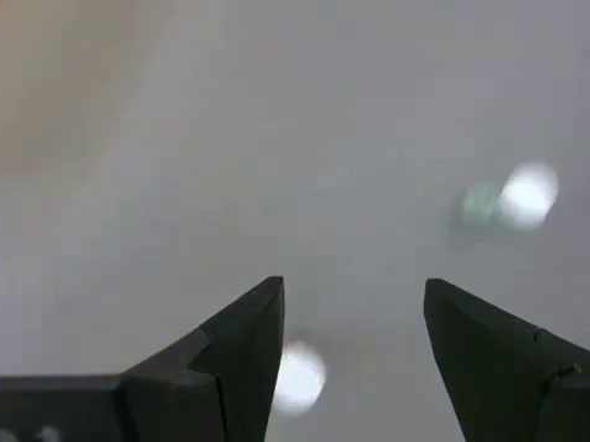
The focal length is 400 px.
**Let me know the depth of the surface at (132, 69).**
Approximately 27.0 centimeters

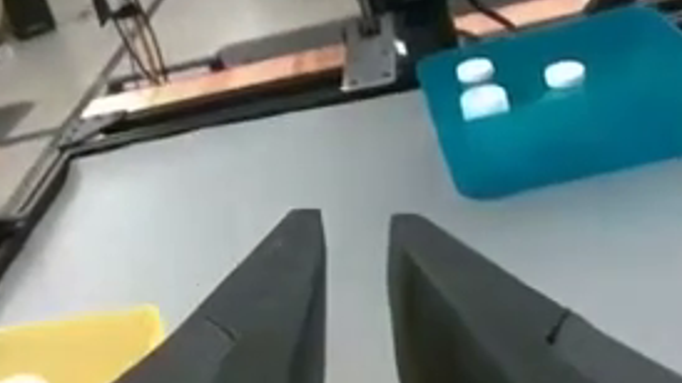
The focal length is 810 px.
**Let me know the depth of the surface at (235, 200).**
Approximately 69.2 centimeters

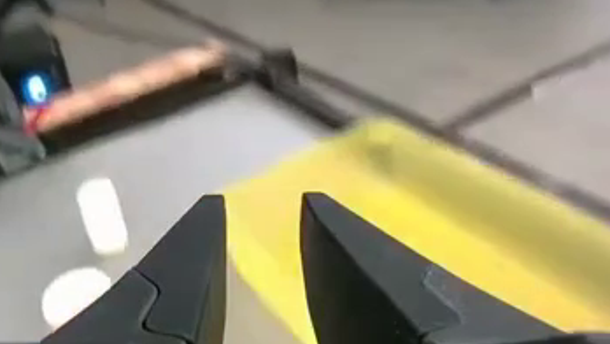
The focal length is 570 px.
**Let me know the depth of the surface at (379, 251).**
Approximately 8.4 centimeters

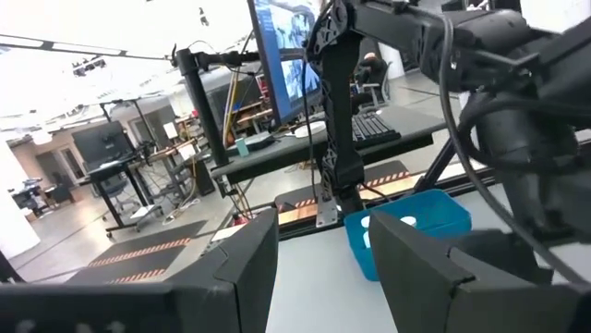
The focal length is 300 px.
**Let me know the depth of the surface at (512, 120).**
Approximately 22.7 centimeters

